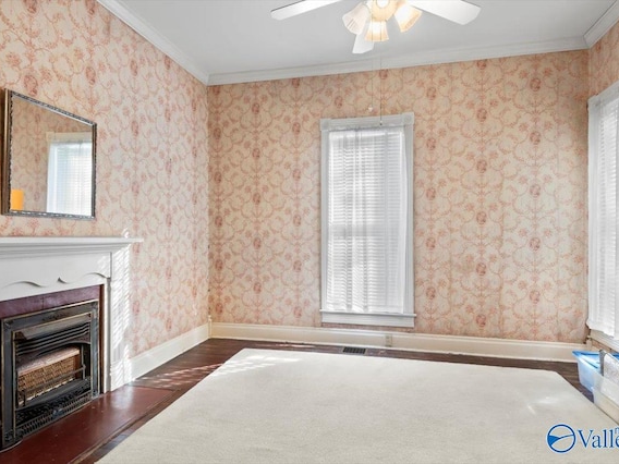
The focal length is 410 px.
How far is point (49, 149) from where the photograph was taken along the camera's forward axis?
8.56 feet

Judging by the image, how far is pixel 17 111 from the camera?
7.81 feet

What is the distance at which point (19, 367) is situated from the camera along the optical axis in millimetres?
2358

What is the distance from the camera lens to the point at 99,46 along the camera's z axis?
3.05 metres

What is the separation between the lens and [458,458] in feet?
7.01

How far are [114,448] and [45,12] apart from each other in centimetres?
265

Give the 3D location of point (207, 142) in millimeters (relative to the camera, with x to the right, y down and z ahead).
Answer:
(-1146, -1012, 4648)

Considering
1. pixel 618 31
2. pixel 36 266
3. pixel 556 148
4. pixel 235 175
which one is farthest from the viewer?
pixel 235 175

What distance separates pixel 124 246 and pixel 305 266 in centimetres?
187

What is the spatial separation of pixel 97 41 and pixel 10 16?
0.71m

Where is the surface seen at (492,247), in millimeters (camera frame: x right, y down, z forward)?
(1756, 152, 3964)

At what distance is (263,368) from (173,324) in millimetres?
1066

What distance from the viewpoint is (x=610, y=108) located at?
131 inches

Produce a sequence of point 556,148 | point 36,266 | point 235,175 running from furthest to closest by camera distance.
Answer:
point 235,175 → point 556,148 → point 36,266

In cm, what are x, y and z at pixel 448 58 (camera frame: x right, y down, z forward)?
(135, -169, 402)

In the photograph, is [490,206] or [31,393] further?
[490,206]

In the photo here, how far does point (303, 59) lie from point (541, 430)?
3682 millimetres

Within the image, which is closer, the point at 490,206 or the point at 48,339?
the point at 48,339

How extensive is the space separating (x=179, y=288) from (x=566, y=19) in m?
4.18

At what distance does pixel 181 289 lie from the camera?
4.13 metres

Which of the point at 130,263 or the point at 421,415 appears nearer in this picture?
the point at 421,415

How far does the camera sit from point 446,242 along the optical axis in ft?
13.3

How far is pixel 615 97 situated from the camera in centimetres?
325
